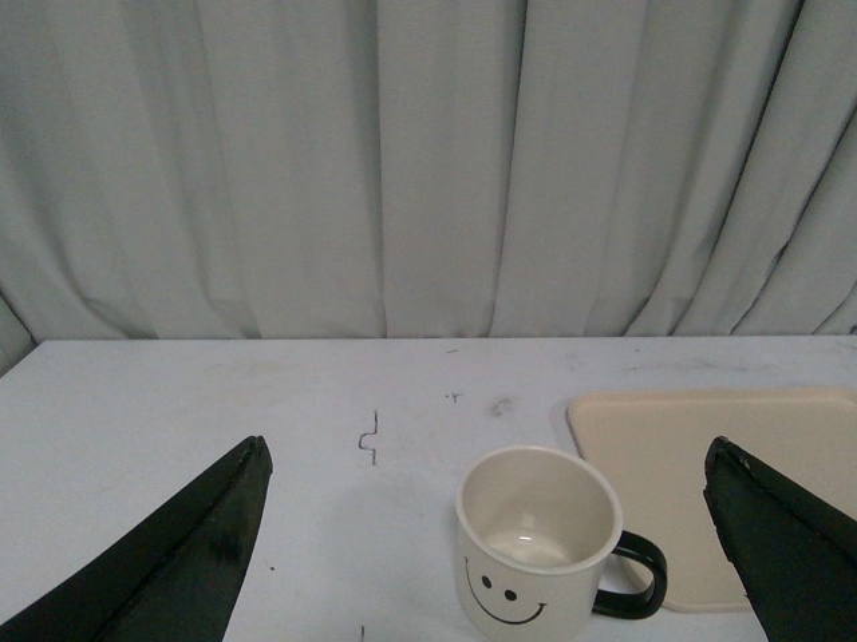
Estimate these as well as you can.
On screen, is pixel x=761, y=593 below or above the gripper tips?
Below.
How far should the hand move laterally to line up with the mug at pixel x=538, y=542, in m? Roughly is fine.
0.07 to the right
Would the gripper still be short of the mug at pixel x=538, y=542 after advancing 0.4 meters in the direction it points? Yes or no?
No.
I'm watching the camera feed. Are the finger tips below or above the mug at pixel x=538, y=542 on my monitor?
Above.
